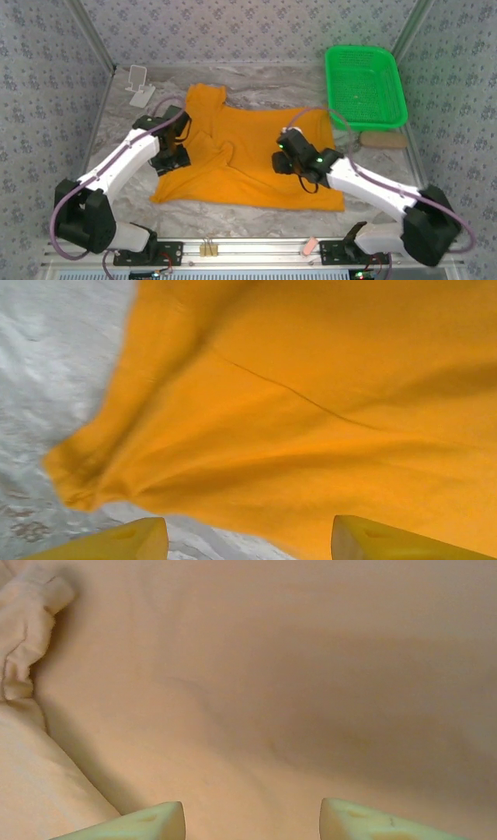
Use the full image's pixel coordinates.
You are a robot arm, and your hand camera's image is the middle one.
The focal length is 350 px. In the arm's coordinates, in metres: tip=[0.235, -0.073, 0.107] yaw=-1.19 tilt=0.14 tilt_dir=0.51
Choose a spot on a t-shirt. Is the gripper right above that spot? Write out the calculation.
T-shirt: pixel (327, 368)
Spot straight below the gripper: (251, 418)
Gap right in the image: about 0.037 m
Gap up in the image: about 0.026 m
Image right, in the arm's axes = (cos(yaw), sin(yaw)) = (cos(-1.19), sin(-1.19)) = (0.372, -0.928)
Image up, in the arm's axes = (-sin(yaw), cos(yaw)) = (0.928, 0.372)
Move = gap right * image right + gap up * image up = 0.037 * (0.372, -0.928) + 0.026 * (0.928, 0.372) = (0.038, -0.025) m
New position = tip + move = (0.235, -0.073) + (0.038, -0.025) = (0.273, -0.098) m
Length of the move = sqrt(0.038^2 + (-0.025)^2) = 0.045 m
Lined up (within 0.02 m)? 0.045 >= 0.02, so no
